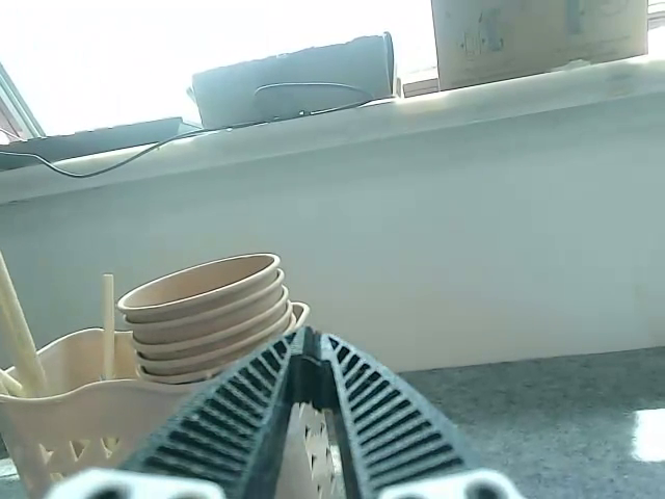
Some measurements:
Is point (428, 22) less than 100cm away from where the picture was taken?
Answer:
yes
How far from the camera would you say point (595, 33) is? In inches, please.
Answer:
17.1in
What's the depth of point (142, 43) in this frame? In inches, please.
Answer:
31.9in
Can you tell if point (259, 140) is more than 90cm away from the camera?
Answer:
no
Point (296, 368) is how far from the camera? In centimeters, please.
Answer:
12.1cm
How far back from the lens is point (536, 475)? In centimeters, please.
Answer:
32.5cm
